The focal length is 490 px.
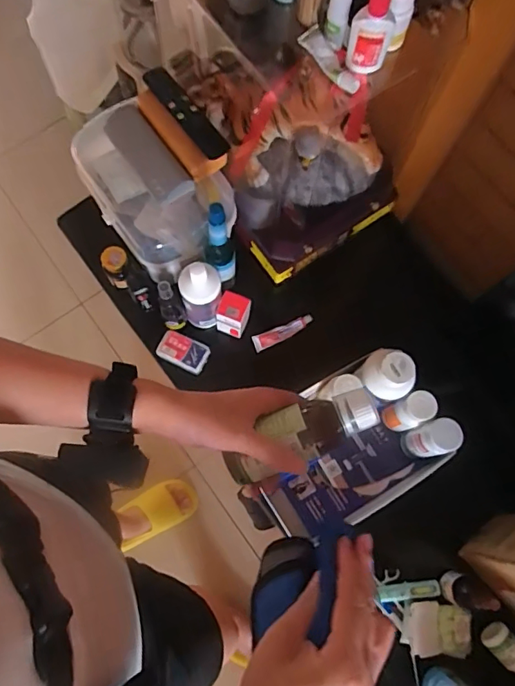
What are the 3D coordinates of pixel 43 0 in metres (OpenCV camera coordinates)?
(-0.336, -0.530, 0.787)

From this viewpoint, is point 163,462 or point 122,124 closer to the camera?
point 122,124

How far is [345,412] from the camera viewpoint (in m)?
0.392

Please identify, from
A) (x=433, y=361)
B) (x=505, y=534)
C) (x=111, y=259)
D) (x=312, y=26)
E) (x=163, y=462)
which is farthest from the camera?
(x=163, y=462)

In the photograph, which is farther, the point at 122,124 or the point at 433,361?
the point at 433,361

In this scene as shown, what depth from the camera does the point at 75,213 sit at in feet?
2.841

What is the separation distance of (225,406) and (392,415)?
441mm

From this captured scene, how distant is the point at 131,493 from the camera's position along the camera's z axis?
121.2cm

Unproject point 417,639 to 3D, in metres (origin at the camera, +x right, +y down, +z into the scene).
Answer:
(0.230, 0.428, 0.682)

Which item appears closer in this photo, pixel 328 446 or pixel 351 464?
pixel 328 446

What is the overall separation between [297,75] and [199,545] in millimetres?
1038

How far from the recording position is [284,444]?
37.7 cm

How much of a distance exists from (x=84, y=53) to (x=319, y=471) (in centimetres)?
81.4

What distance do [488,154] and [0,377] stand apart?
72.1 centimetres

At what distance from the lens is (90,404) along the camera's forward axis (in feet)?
1.201

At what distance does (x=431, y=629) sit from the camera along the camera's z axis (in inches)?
26.97

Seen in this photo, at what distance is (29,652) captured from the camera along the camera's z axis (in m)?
0.276

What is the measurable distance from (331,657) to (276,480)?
17.86 inches

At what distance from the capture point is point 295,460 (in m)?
0.377

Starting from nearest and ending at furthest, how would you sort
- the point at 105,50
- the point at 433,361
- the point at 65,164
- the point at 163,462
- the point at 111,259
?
the point at 111,259
the point at 105,50
the point at 433,361
the point at 163,462
the point at 65,164

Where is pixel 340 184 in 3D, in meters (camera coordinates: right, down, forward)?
(0.122, -0.236, 0.767)

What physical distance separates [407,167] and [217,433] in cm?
60.1

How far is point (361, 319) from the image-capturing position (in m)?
1.043
